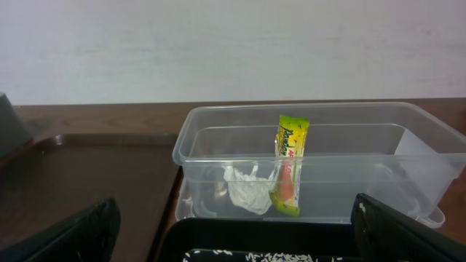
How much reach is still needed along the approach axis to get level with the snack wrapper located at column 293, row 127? The snack wrapper located at column 293, row 127 is 0.227 metres ahead.
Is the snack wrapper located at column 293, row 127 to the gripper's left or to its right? Right, as far as I can tell.
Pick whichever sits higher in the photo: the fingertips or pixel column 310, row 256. The fingertips are higher in the photo.
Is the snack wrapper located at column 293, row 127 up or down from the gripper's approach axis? It's down.
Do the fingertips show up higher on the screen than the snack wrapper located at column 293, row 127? No.
